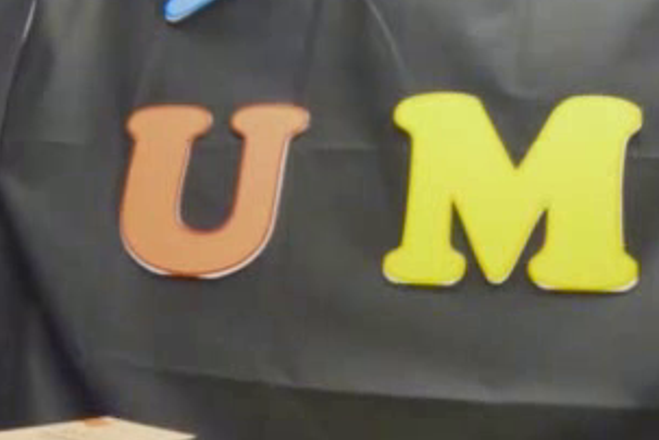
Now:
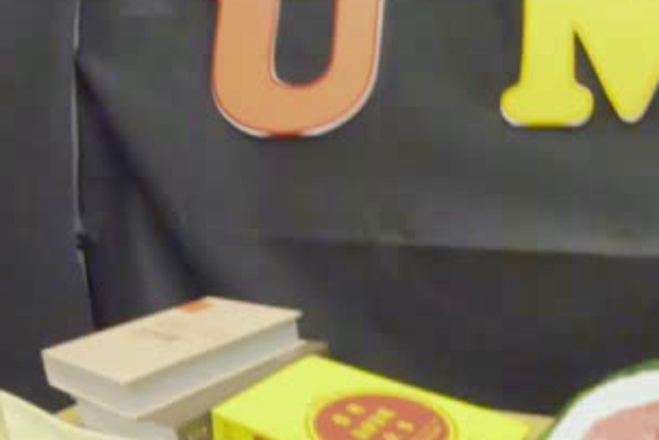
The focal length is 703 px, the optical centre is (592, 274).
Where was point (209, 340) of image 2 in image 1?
out of view
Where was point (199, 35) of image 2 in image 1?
[112, 171]
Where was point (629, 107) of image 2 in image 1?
[496, 271]
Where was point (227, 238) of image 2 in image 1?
[121, 366]
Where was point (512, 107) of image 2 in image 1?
[392, 267]
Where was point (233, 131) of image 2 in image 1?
[136, 267]
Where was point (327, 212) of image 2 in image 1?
[218, 348]
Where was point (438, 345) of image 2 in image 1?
out of view
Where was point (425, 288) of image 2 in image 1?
[305, 424]
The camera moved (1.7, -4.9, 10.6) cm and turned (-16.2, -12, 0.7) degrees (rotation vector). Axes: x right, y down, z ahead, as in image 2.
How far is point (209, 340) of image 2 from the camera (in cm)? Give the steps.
Match in image 1: out of view, so can't triangulate
Estimated depth ≈ 69.0 cm
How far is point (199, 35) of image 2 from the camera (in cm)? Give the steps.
Match in image 1: (112, 171)
Lens distortion: too large to triangulate
Estimated depth ≈ 91.4 cm
